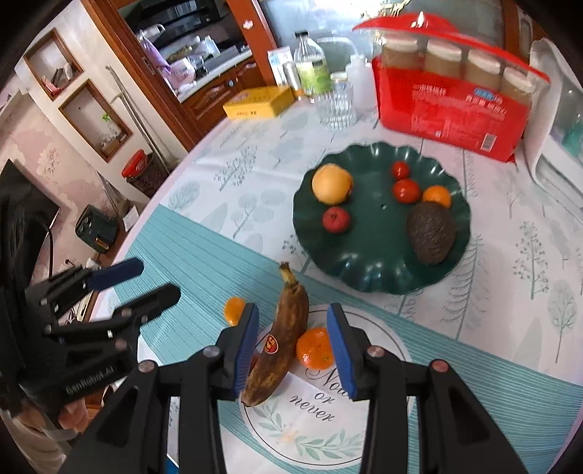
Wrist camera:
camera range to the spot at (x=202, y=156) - 50 cm
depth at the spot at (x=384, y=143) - 31 cm
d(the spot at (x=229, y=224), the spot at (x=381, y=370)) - 33 cm
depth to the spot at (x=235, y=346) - 8 cm
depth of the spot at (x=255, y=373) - 20 cm
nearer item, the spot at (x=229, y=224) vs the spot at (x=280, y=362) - The spot at (x=280, y=362)
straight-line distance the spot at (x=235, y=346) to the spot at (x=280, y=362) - 15 cm
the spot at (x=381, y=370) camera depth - 7 cm
